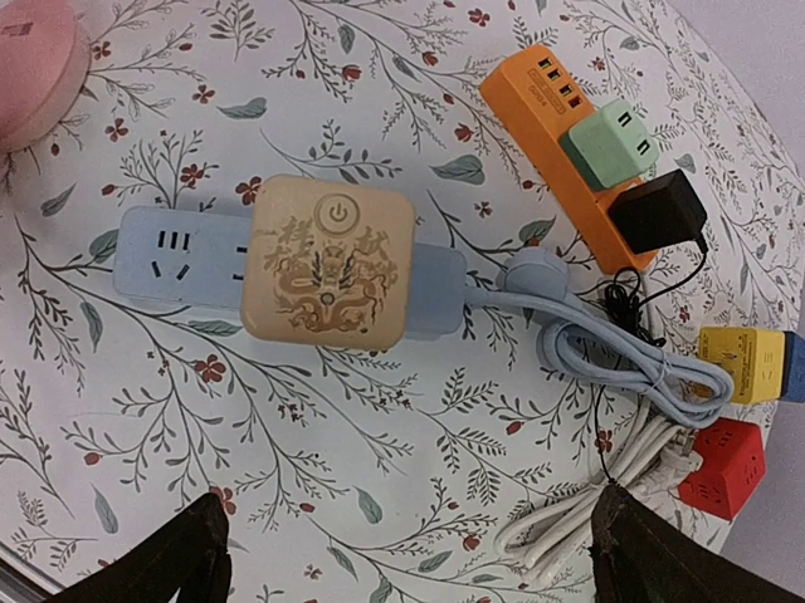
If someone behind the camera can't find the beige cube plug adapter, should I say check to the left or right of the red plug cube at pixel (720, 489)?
Left.
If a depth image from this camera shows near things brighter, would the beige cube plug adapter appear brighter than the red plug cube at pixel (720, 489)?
Yes.
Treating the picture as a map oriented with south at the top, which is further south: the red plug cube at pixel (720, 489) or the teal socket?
The teal socket.
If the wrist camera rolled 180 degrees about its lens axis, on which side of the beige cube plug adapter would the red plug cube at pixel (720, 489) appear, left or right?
Left.
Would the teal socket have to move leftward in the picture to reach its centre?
Yes.
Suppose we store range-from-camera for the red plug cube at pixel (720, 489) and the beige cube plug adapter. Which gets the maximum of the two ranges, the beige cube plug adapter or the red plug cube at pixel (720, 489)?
The red plug cube.
